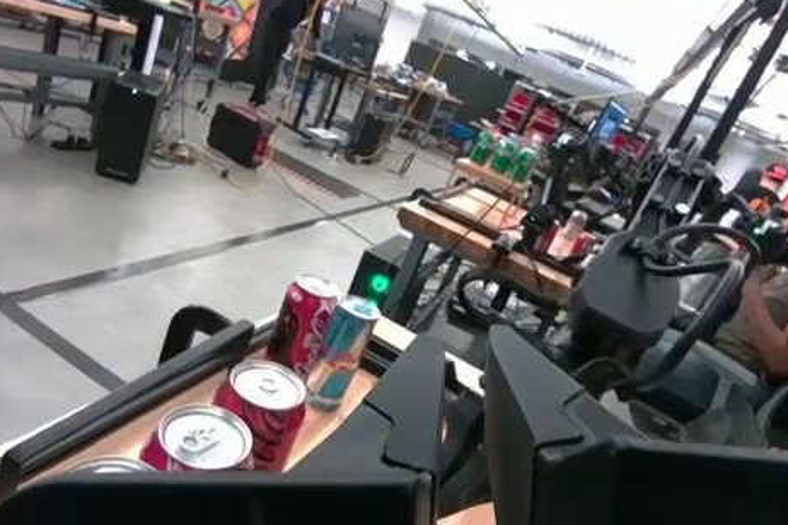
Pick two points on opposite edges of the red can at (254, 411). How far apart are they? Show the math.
True size ~ 6.2 cm
Endpoints: (215, 396), (299, 429)
Apparent size = sqrt((299 - 215)**2 + (429 - 396)**2) = 90 px
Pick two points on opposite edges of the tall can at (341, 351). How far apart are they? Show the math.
True size ~ 14.4 cm
Endpoints: (317, 408), (364, 298)
Apparent size = sqrt((364 - 317)**2 + (408 - 298)**2) = 120 px
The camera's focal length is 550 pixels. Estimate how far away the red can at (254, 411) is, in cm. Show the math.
Depth = focal length * true size / apparent size = 550 * 6.2 / 90 = 37.9 cm
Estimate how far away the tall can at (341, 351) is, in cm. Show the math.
Depth = focal length * true size / apparent size = 550 * 14.4 / 120 = 66.0 cm
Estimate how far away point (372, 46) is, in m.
5.30
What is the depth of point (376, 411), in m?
0.07
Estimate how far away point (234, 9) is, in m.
5.05
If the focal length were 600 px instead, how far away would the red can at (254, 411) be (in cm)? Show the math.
Depth = focal length * true size / apparent size = 600 * 6.2 / 90 = 41.3 cm
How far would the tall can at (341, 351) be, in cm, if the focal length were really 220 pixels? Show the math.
Depth = focal length * true size / apparent size = 220 * 14.4 / 120 = 26.4 cm
